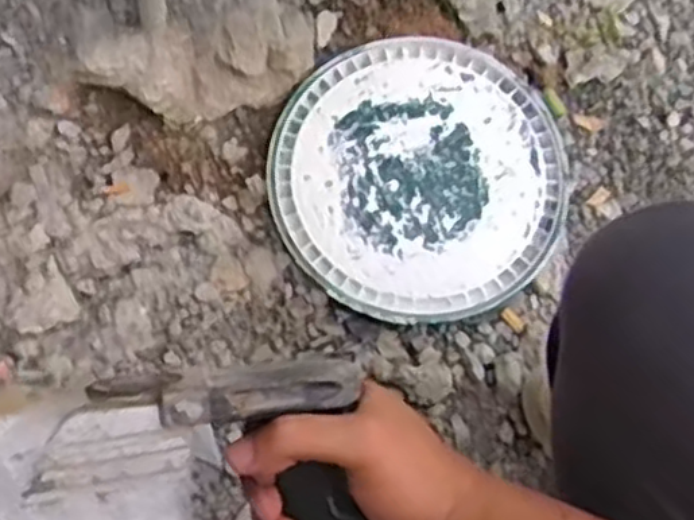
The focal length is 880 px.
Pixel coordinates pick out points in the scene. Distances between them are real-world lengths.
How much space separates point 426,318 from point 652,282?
1.498 feet

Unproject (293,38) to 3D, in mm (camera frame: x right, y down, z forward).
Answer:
(-57, -232, 904)

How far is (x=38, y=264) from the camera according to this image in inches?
34.23

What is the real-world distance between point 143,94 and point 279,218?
0.187 metres

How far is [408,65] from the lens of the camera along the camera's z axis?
0.932 metres

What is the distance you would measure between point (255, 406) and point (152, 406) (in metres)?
0.047

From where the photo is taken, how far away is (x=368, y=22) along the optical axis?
943 mm

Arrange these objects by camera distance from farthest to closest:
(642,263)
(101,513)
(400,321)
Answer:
(400,321) → (642,263) → (101,513)

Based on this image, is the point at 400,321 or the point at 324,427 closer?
the point at 324,427

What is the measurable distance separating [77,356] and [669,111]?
662 mm

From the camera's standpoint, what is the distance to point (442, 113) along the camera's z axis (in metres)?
0.913

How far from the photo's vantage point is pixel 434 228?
884 mm

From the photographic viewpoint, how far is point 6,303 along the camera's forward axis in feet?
2.815

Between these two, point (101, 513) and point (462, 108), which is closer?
point (101, 513)

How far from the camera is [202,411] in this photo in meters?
0.398

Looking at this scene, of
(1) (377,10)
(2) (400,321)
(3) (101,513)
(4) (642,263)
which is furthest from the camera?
(1) (377,10)

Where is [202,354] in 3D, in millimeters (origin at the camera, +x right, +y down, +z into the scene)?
(-144, 94, 868)

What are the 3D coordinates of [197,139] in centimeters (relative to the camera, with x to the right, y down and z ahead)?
(-15.8, -12.7, 90.8)

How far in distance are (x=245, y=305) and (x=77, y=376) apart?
18.1 centimetres

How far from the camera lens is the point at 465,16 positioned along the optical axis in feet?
3.112

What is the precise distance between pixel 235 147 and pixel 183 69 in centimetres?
9.8

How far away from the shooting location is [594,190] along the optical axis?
0.930 metres

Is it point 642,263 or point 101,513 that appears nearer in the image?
point 101,513
